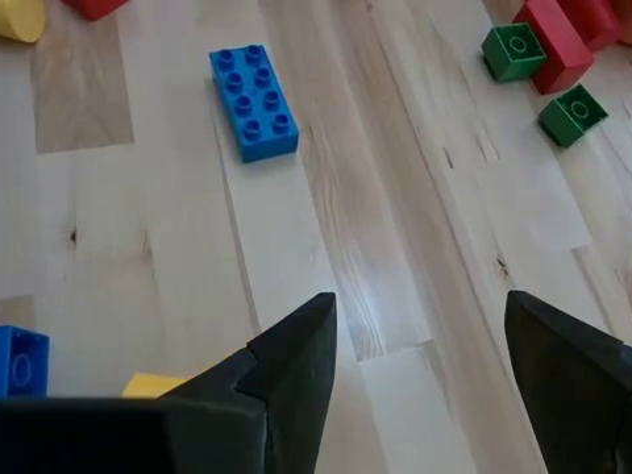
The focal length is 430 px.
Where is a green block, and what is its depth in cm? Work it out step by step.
Location: (512, 53)
Endpoints: (499, 26), (525, 78)
Span in pixels = √((525 - 499)² + (78 - 26)²) = 58 px
True span ≈ 4.1 cm
Distance from the camera = focal length · true span / span in pixels = 430 · 4.1 / 58 = 30.4 cm
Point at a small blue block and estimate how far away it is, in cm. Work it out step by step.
Location: (263, 125)
Endpoints: (235, 49), (274, 156)
Span in pixels = √((274 - 235)² + (156 - 49)²) = 114 px
True span ≈ 6.7 cm
Distance from the camera = focal length · true span / span in pixels = 430 · 6.7 / 114 = 25.3 cm
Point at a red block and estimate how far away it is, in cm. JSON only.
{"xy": [569, 61], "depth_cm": 29.5}
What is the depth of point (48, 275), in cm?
20.0
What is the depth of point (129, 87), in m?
0.243
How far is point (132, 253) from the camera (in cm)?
21.3
